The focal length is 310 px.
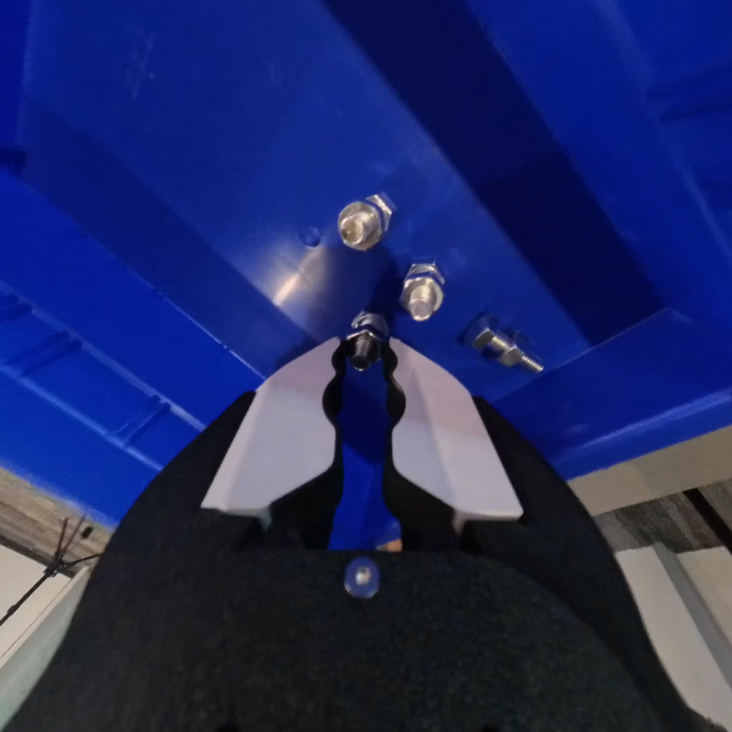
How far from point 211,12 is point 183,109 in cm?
3.4

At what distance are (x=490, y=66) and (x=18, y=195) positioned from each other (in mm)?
217

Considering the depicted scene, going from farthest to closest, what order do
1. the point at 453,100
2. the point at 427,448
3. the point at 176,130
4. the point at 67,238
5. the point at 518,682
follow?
the point at 67,238, the point at 176,130, the point at 453,100, the point at 427,448, the point at 518,682

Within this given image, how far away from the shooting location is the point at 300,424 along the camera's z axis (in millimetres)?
83

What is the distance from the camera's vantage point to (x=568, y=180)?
4.46 inches

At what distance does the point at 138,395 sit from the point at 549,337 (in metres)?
0.197

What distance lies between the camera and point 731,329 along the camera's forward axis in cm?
10.2

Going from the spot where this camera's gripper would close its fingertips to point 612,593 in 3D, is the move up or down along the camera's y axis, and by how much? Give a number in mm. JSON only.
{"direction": "down", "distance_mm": 48}

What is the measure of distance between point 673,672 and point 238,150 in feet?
6.342

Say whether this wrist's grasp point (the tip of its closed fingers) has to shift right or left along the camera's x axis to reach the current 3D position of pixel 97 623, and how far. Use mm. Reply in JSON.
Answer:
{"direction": "left", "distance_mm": 40}

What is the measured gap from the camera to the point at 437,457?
75 millimetres

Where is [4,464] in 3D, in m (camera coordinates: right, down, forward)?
(-0.128, 0.035, 0.109)

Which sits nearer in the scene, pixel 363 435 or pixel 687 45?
pixel 687 45

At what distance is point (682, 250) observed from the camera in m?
0.095

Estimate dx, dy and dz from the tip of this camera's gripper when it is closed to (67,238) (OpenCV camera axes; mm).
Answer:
(-151, -55, 13)

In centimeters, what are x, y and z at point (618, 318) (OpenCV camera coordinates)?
(11.1, -2.1, 13.5)

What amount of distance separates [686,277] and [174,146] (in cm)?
20.5

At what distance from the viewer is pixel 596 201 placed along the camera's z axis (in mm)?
115

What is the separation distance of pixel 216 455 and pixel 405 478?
0.045 metres

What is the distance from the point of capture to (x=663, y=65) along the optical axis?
0.198ft

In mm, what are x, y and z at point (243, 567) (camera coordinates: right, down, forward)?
(-20, 33, 50)

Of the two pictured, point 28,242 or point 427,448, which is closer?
point 427,448

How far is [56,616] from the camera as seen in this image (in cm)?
265.7

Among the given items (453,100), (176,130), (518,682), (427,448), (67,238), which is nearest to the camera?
(518,682)

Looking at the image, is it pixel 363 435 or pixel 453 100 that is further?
pixel 363 435

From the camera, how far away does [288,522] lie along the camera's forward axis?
2.39 inches

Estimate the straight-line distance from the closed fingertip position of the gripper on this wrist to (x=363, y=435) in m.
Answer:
0.084
